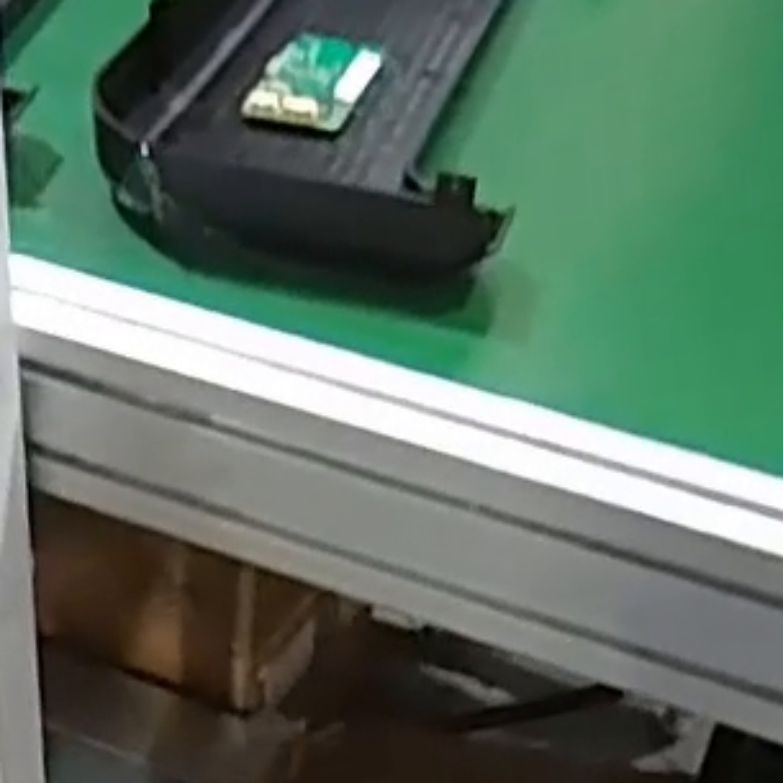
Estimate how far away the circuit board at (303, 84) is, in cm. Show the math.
Edges: (241, 118), (382, 52)
Real size ≈ 7.5 cm
Size in pixels = √((382 - 241)² + (118 - 52)²) = 156 px
Focal length ≈ 1500 px
Distance = focal length · real size / size in pixels = 1500 · 7.5 / 156 = 72.1 cm
